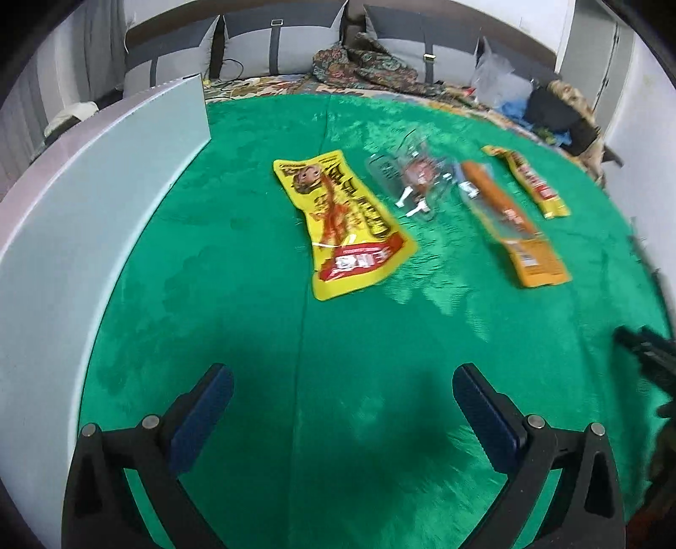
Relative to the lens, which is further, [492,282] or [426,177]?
[426,177]

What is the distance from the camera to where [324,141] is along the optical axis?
0.26 meters

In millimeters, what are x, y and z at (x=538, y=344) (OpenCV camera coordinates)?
(138, 37, 141)

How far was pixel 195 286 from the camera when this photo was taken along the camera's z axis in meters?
0.15

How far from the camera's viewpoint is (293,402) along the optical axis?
0.387 ft

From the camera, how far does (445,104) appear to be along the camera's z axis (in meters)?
0.69

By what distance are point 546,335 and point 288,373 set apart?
0.582 ft

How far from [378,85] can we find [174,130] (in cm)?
80.5

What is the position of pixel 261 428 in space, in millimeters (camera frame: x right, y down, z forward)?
(-38, 66, 109)

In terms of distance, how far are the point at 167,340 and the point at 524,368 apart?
0.22 metres

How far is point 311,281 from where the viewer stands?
0.16 meters

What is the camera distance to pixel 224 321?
138mm

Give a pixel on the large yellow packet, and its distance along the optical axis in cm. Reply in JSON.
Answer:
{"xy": [347, 224], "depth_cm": 17.0}

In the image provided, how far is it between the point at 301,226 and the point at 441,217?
0.12 meters

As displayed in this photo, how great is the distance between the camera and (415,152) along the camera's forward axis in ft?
0.74

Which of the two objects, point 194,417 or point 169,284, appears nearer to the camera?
point 194,417

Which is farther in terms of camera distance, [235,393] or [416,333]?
[416,333]

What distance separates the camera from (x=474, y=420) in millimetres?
85
